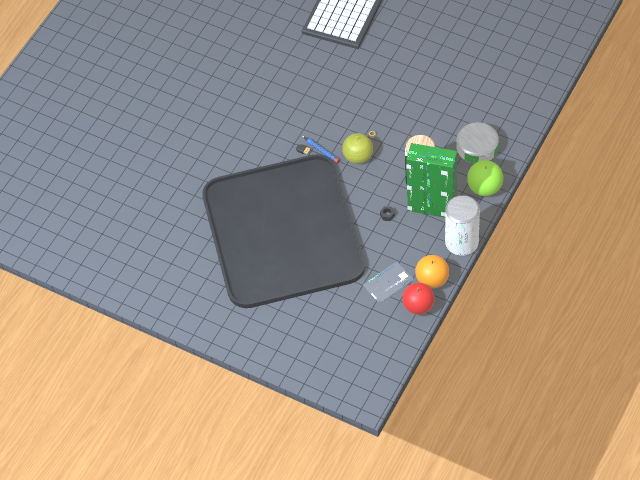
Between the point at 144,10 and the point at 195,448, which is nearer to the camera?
the point at 144,10

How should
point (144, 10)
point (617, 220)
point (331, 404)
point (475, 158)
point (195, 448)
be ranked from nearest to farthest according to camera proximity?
point (331, 404) < point (475, 158) < point (144, 10) < point (195, 448) < point (617, 220)

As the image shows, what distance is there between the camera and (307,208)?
11.882 ft

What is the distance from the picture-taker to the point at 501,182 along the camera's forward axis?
141.15 inches

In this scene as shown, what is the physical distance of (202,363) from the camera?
171.55 inches

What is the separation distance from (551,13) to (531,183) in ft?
2.63

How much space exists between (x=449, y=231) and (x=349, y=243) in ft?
0.69

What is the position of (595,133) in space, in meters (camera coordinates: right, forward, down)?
(0.712, 4.664, -0.275)

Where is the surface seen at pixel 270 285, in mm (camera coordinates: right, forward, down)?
(-97, 3527, 89)

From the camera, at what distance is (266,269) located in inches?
139.69

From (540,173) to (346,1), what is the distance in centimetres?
93.9

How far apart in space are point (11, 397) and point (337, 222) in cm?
114.7

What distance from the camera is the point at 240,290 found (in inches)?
138.78

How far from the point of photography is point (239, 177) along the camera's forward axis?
367.2 centimetres

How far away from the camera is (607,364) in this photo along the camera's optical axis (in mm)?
4295

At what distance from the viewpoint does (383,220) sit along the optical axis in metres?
3.60

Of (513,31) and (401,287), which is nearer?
(401,287)
